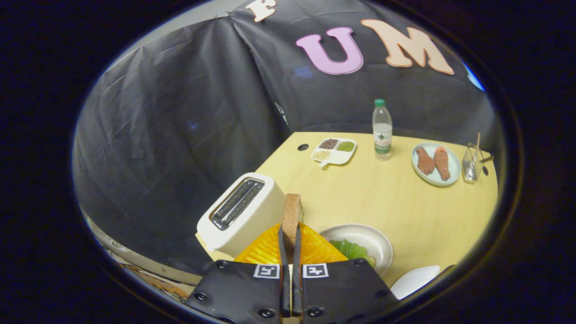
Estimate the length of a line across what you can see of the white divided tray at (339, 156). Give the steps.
Physical span ~ 17.5 cm
Edge pixels: (311, 154), (356, 147)
Apparent span = sqrt((356 - 311)**2 + (154 - 147)**2) = 46 px
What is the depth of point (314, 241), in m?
0.098
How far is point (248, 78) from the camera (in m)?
0.651
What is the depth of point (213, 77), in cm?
55.1
